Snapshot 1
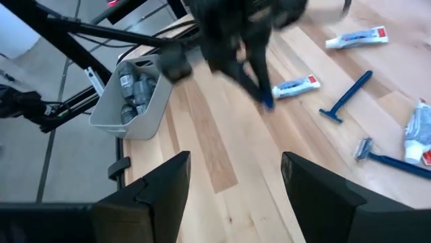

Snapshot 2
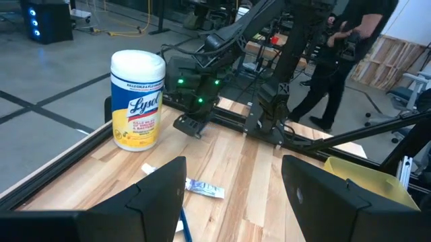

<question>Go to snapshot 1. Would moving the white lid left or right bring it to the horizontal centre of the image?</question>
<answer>Left</answer>
